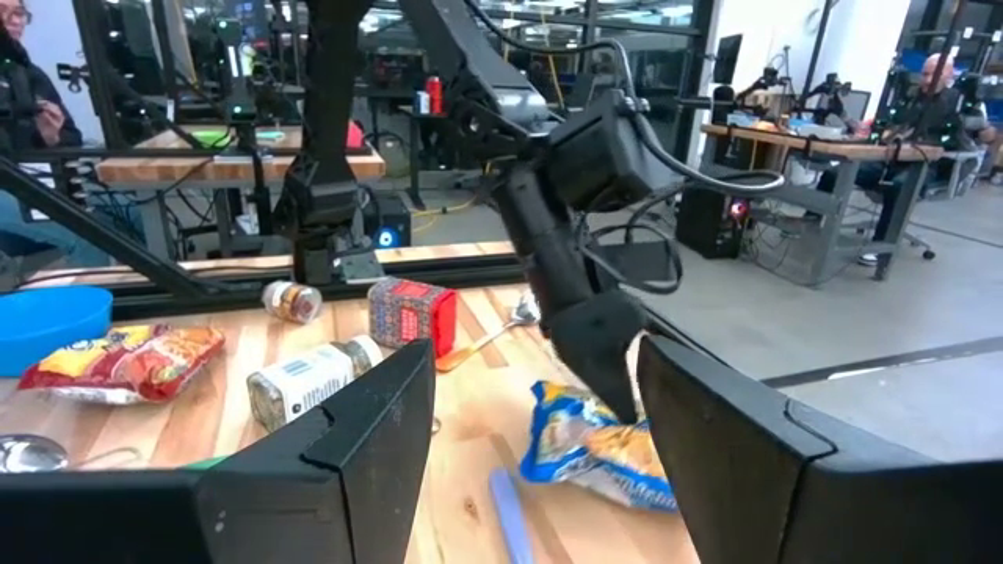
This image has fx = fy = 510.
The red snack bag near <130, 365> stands five centimetres high.
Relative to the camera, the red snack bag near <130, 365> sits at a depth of forty-one centimetres.
